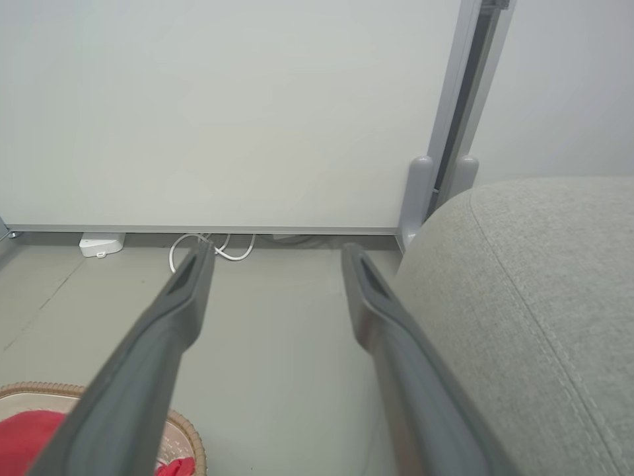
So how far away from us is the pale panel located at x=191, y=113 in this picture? Estimated at 54.8 cm.
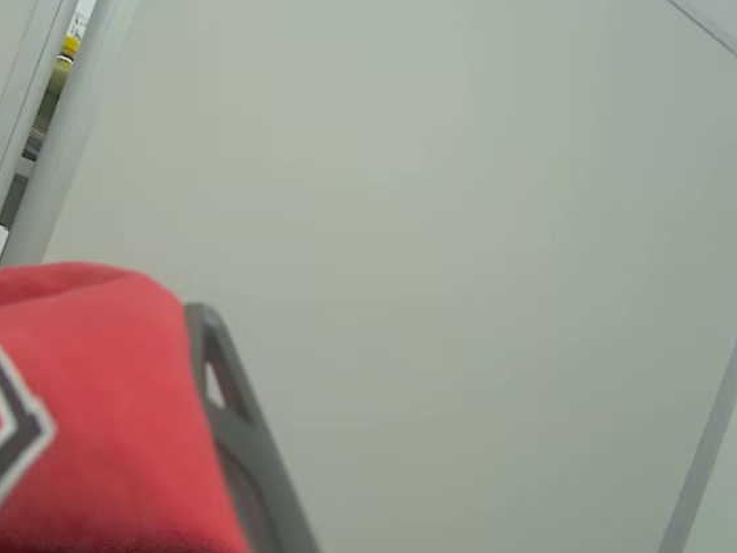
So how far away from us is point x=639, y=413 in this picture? Estimated at 101.5 cm.
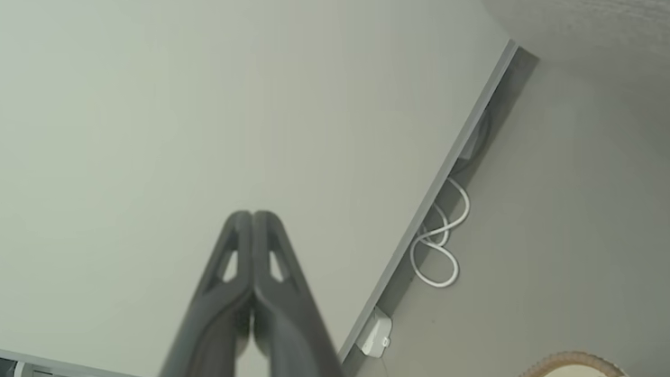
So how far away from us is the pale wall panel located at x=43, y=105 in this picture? Estimated at 62.9 cm.
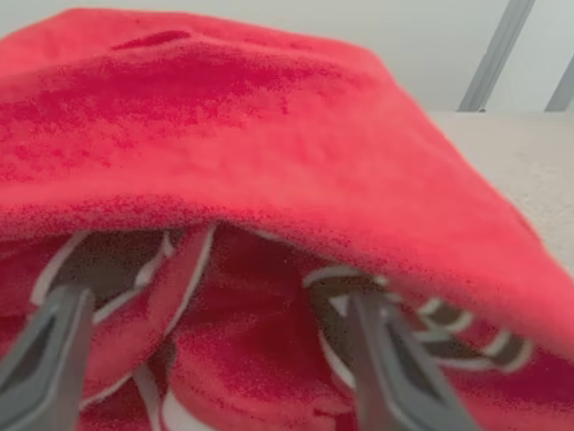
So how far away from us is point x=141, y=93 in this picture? Estimated at 11.6 cm.
